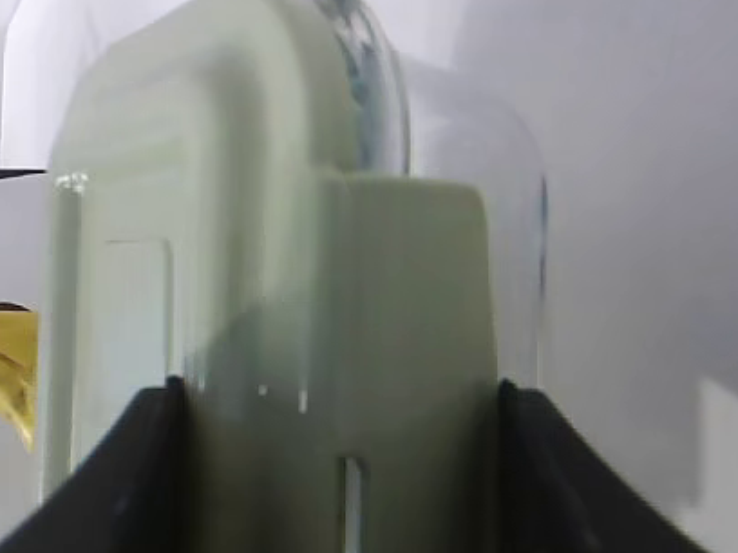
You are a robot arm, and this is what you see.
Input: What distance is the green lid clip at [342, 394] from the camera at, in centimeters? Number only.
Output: 10.2
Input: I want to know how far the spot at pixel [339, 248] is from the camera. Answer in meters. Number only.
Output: 0.103
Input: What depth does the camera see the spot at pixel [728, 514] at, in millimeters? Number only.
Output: 138
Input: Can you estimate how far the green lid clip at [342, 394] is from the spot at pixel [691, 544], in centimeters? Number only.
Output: 3.9
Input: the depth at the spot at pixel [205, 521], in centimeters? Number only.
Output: 11.0
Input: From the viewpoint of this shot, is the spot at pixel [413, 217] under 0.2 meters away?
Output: Yes.
